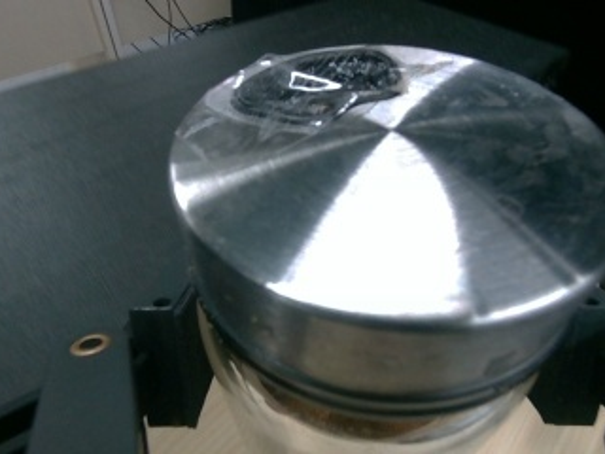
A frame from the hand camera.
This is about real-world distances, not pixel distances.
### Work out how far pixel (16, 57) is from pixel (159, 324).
About 149 centimeters

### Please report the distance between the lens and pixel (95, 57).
About 138 centimeters

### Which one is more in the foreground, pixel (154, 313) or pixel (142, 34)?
Pixel (154, 313)

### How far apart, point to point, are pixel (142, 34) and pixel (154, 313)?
About 164 centimeters

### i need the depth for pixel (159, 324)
About 7 centimeters

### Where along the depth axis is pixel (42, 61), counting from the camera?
About 127 centimeters

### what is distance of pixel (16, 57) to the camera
About 122 centimeters

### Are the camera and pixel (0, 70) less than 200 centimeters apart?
Yes

